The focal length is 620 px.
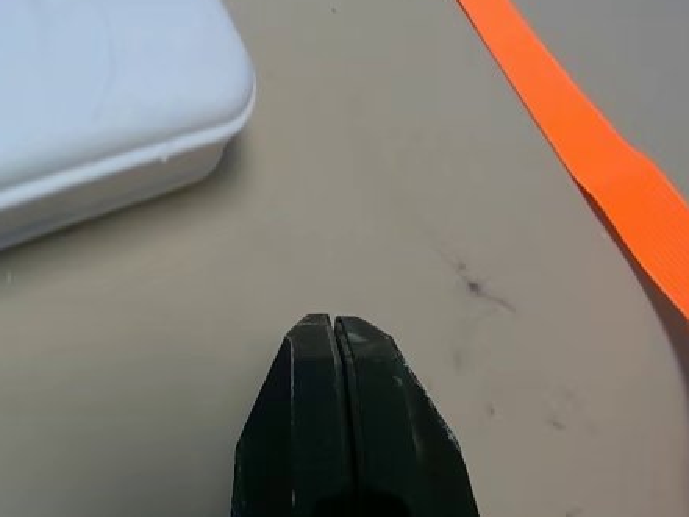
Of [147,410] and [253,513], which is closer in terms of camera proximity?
[253,513]

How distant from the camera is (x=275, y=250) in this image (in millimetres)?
155

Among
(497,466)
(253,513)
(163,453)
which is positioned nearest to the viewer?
(253,513)

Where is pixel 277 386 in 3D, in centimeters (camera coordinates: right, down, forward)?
(-1.1, 2.0, 9.6)

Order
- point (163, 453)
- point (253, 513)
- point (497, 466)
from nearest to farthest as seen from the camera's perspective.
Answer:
point (253, 513) < point (163, 453) < point (497, 466)

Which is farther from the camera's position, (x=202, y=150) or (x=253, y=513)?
(x=202, y=150)

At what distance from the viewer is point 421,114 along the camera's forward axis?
19.9 centimetres

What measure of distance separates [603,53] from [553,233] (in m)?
0.098

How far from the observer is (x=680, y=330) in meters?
0.236

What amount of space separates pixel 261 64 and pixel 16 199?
0.087 metres

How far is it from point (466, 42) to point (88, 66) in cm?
14.7

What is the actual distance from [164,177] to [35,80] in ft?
0.108

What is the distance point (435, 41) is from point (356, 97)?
47 millimetres

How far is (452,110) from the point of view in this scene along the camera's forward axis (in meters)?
0.209

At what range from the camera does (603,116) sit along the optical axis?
0.832 ft

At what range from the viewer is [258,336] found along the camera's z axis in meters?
0.144

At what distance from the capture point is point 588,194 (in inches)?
9.20

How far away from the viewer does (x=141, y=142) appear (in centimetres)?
11.9

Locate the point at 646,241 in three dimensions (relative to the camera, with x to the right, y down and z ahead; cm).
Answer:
(10.9, -0.6, 23.5)

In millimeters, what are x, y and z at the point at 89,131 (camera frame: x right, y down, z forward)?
(-48, -24, 113)

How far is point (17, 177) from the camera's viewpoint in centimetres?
10.5

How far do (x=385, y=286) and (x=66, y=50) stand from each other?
0.097 m

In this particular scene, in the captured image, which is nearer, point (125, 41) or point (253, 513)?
point (253, 513)
